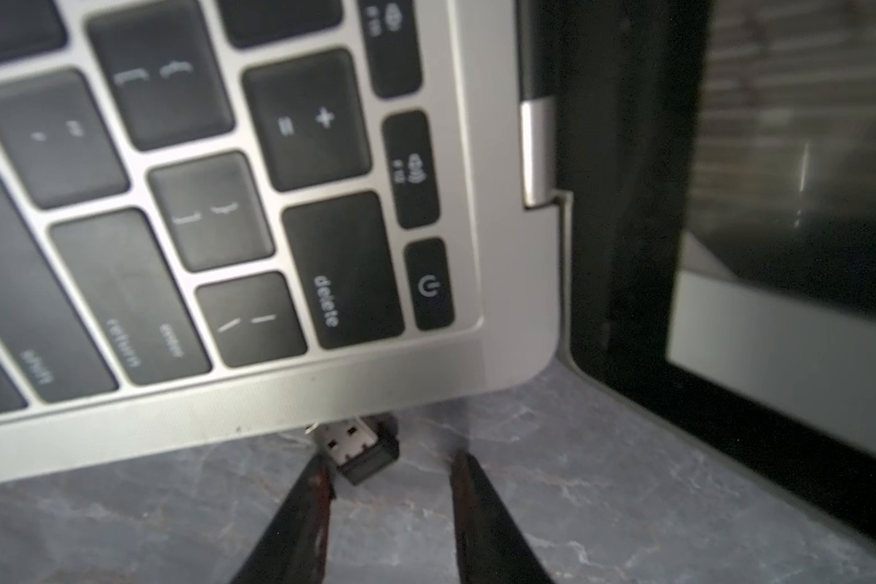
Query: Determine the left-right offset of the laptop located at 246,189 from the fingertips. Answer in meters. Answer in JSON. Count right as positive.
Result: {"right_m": -0.022}
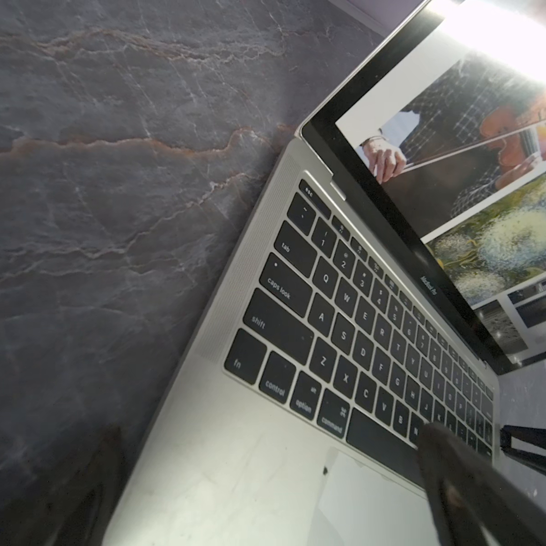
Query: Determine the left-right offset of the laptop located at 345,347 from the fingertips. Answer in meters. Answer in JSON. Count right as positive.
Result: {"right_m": 0.045}
